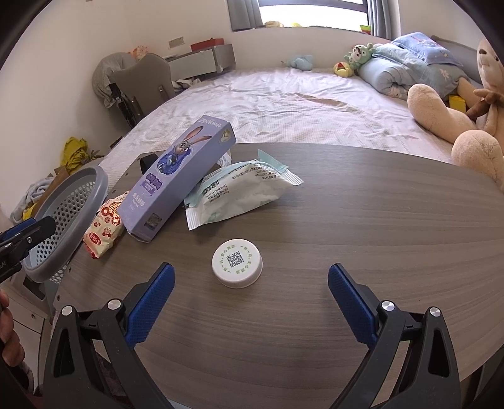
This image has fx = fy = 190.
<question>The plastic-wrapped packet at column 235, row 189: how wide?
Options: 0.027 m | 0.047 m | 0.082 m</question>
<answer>0.047 m</answer>
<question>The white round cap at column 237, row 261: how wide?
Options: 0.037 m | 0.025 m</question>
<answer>0.037 m</answer>
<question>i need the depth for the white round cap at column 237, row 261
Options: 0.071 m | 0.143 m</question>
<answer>0.143 m</answer>
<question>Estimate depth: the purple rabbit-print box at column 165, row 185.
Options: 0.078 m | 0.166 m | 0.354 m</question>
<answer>0.166 m</answer>
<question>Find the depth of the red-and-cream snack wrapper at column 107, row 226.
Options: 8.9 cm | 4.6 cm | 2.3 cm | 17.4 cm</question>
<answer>17.4 cm</answer>
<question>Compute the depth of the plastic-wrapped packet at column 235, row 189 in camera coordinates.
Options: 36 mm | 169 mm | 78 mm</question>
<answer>169 mm</answer>
